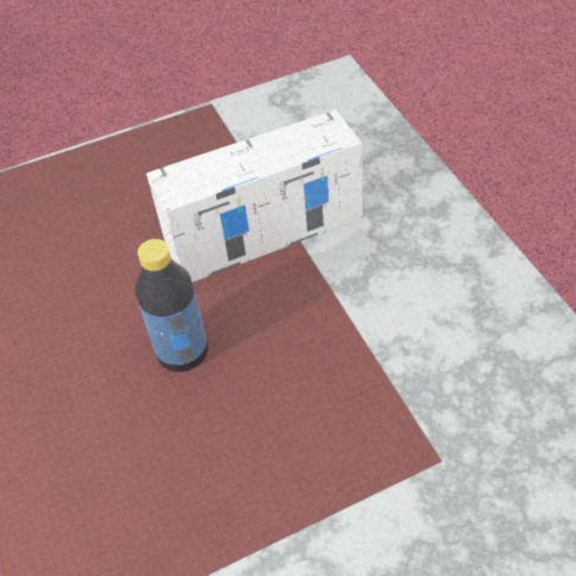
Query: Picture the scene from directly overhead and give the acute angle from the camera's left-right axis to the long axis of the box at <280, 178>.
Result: 24°
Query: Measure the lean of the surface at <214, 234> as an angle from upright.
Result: 0°
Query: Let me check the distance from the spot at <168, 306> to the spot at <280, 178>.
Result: 21.2 cm
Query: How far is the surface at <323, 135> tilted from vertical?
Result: 90°
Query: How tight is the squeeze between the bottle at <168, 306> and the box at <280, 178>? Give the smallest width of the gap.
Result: 6.7 cm
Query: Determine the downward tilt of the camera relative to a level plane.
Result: 51°
